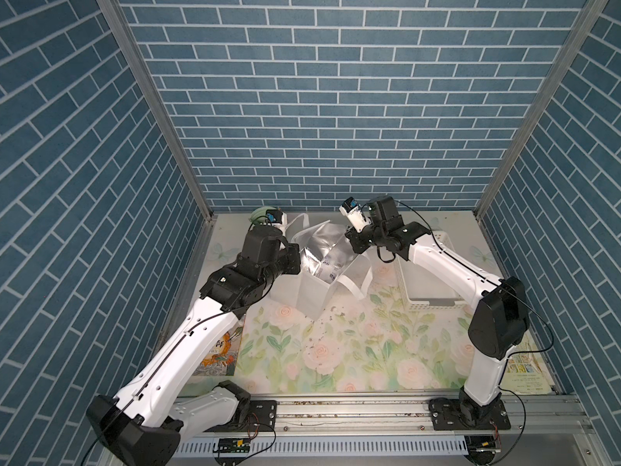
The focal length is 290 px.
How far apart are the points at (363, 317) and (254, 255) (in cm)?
53.7
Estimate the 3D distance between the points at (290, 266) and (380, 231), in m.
0.241
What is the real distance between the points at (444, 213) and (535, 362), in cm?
62.8
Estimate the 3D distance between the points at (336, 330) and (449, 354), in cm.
34.8
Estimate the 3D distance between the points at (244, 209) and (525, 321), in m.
1.077
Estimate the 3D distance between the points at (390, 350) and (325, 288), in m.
0.319
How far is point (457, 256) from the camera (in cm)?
56.7
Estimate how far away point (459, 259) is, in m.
0.560
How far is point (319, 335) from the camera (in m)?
0.895
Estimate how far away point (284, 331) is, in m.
0.901
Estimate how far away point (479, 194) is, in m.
1.213
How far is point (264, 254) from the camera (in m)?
0.503
